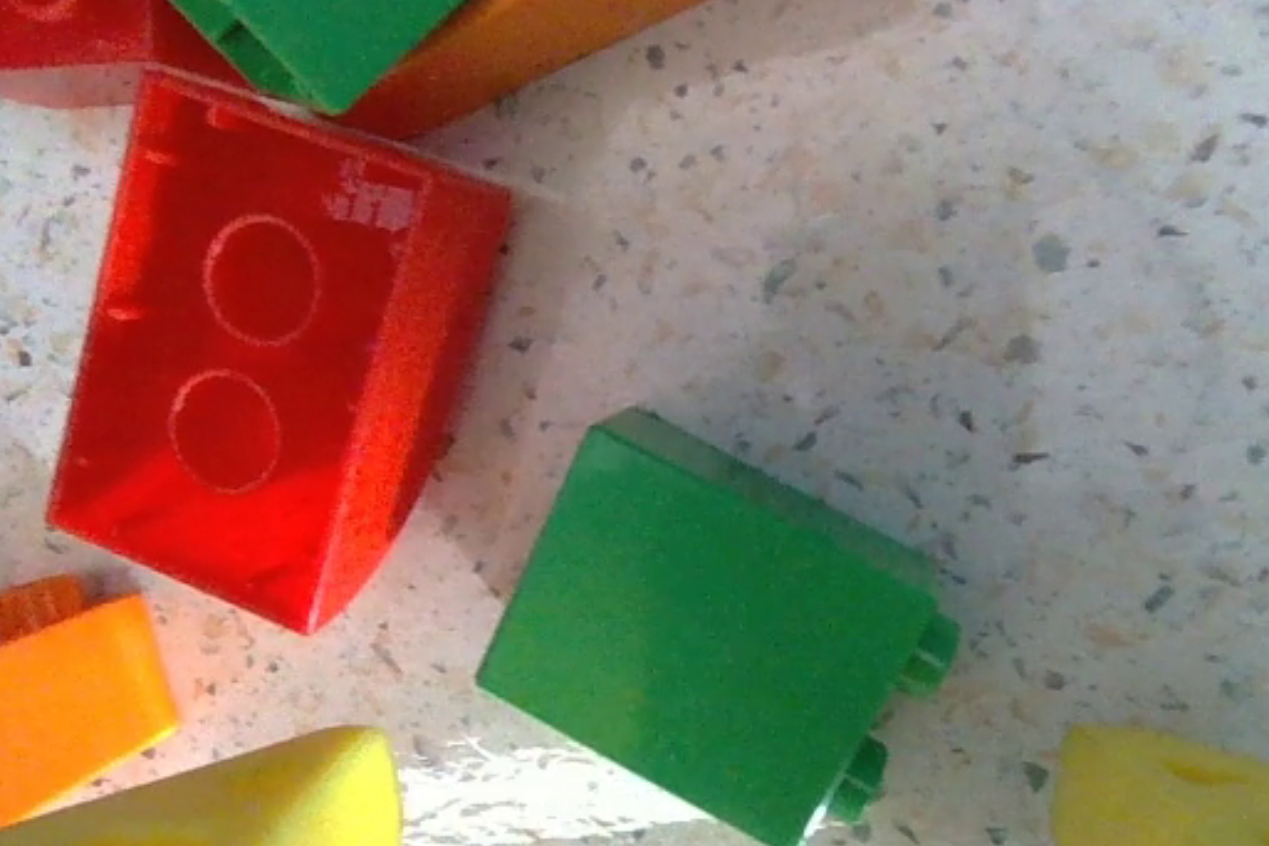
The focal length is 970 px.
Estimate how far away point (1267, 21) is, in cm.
9.5
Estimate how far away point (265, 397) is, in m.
0.093
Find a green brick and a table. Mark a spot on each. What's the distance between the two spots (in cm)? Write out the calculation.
Green brick: at (701, 659), depth ≈ 9.8 cm
Table: at (1200, 184), depth ≈ 9.8 cm
Gap across the image ≈ 7.0 cm
Depth gap = 9.8 − 9.8 = 0.0 cm
Total distance = √(gap across the image² + depth gap²) = √(7.0² + 0.0²) = 7.0 cm
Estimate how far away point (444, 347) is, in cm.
10.3
